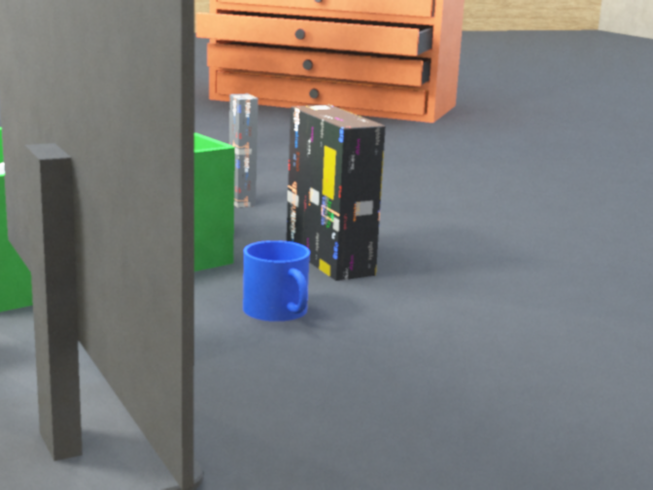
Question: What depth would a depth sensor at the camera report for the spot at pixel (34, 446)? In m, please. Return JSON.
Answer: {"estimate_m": 0.87}

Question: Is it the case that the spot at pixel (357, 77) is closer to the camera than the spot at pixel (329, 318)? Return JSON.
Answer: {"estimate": false}

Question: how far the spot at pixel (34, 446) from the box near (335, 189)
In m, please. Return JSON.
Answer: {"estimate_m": 0.58}

